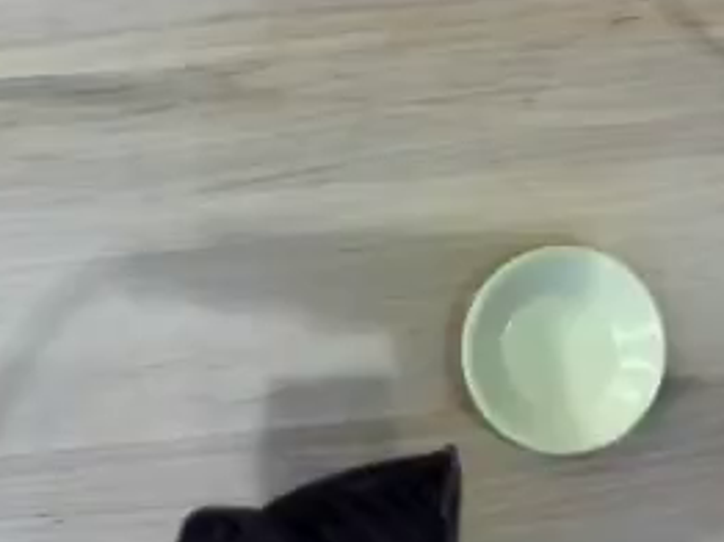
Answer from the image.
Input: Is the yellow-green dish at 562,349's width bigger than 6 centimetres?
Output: yes
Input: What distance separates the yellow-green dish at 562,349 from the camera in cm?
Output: 39.3
